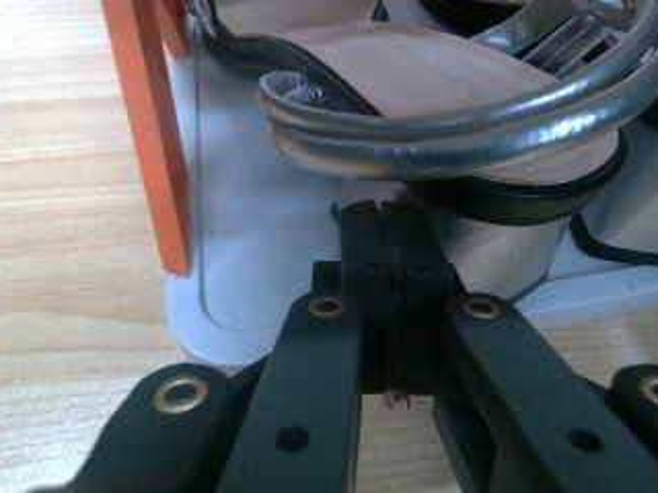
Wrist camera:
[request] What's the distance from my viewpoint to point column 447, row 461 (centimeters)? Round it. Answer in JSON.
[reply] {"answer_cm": 11}
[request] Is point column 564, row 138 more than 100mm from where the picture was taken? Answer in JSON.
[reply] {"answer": false}
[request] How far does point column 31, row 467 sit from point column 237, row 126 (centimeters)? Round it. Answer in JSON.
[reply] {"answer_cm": 12}
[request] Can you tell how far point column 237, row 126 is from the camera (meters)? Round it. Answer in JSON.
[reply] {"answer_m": 0.17}
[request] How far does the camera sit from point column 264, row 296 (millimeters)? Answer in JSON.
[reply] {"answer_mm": 128}
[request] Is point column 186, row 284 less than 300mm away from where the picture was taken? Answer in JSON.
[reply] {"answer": true}
